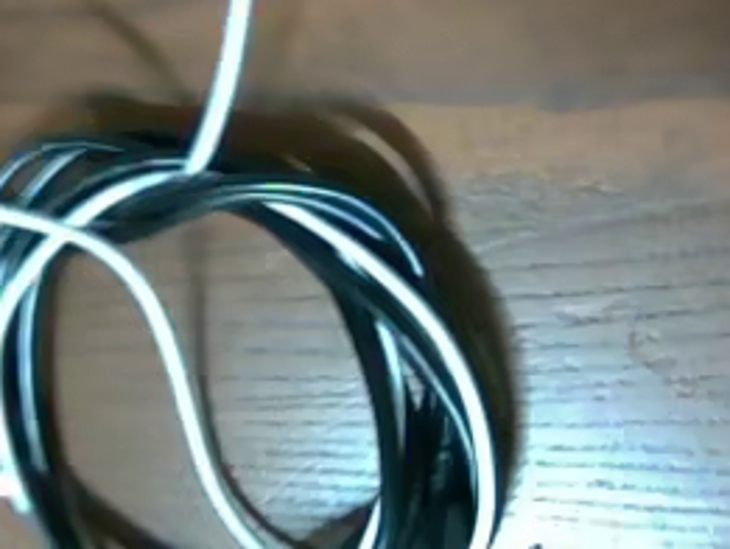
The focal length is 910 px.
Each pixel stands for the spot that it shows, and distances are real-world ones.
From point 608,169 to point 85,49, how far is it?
0.384 feet

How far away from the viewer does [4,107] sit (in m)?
0.21

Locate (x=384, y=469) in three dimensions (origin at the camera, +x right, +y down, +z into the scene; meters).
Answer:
(0.004, 0.040, 0.188)

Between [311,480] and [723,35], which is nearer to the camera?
[723,35]

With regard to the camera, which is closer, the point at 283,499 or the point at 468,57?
the point at 468,57

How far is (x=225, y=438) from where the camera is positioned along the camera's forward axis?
0.695 ft

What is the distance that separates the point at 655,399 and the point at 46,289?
0.467ft

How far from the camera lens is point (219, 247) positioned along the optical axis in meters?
0.20

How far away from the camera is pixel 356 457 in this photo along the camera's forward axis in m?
0.20

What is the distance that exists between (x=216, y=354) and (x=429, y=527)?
6.2cm

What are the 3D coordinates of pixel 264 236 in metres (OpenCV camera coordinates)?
(-0.023, -0.008, 0.199)

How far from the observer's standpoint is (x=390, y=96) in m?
0.18

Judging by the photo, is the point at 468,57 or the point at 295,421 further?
the point at 295,421

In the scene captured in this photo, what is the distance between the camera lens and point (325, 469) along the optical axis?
0.20 meters

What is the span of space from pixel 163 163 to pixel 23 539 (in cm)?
11.9

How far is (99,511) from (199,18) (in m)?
0.13

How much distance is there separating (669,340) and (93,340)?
131 mm

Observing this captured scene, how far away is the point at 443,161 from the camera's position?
0.18 meters

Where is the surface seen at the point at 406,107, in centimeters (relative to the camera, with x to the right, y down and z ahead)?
(0.8, -3.3, 18.5)

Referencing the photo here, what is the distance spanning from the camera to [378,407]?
0.19 metres

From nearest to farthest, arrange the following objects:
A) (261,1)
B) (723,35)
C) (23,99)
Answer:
(723,35) < (261,1) < (23,99)

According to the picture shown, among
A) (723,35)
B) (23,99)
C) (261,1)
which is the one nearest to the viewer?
(723,35)

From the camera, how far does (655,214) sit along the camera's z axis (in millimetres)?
174
